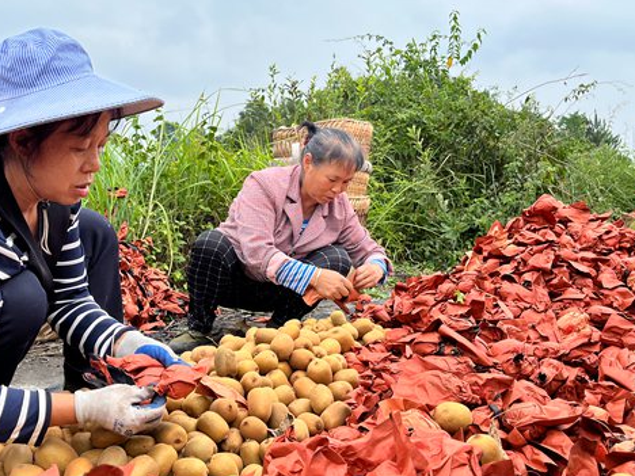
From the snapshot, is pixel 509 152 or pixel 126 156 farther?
pixel 509 152

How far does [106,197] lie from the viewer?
13.6 ft

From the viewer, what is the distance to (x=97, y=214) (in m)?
2.44

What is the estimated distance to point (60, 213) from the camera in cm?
197

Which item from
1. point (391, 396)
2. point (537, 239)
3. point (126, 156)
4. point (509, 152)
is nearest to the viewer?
point (391, 396)

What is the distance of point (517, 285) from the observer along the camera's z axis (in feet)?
10.2

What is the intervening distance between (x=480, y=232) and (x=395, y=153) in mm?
1417

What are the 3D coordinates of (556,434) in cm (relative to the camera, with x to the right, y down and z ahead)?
(56, 46, 176)

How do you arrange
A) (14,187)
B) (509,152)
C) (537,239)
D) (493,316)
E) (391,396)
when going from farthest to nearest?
(509,152) → (537,239) → (493,316) → (391,396) → (14,187)

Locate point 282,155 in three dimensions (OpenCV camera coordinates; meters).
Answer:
(-0.25, -0.60, 5.37)

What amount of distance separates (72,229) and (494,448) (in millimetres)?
1289

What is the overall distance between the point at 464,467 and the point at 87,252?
4.79 feet

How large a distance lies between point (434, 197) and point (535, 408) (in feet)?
17.5

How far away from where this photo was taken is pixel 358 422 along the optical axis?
1939 millimetres

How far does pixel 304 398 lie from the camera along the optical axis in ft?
6.83

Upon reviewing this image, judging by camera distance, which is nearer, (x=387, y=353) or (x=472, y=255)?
(x=387, y=353)

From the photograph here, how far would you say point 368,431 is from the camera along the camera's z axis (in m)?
1.60

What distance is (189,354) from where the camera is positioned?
230 cm

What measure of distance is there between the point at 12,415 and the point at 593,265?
265 centimetres

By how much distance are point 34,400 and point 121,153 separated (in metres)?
3.49

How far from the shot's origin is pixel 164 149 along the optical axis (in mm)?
4868

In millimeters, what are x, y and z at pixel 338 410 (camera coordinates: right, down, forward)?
(57, 470, 1996)

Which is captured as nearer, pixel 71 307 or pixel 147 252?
pixel 71 307
